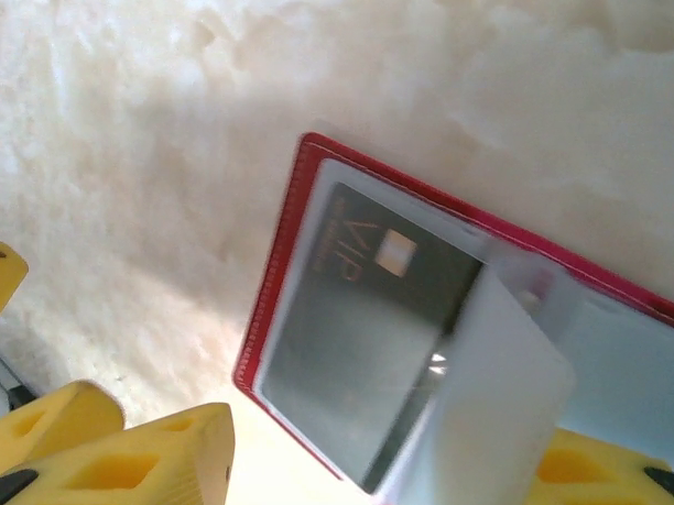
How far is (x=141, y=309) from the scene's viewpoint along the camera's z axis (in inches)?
8.65

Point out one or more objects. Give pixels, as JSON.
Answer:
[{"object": "raised clear leaf", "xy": [508, 408]}]

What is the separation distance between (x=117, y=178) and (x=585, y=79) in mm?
201

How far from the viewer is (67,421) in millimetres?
85

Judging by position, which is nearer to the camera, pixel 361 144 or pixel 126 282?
pixel 361 144

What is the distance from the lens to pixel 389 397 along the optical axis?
0.418 feet

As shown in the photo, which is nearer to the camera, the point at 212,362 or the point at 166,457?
the point at 166,457

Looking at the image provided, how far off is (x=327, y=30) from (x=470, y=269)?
0.082 m

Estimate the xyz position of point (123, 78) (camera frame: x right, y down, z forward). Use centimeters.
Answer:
(-9.7, -7.9, 19.6)

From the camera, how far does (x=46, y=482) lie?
0.062m

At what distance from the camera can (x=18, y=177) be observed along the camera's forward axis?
28.6cm

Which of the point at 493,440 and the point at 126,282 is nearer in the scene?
the point at 493,440

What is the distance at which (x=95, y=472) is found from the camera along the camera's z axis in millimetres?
68

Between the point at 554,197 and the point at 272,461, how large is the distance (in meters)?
0.148

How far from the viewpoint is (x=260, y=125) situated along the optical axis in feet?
0.499

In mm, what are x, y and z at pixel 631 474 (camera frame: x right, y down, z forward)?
(42, 32, 61)

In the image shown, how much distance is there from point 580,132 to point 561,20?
25 mm

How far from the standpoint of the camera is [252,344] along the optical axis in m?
0.164
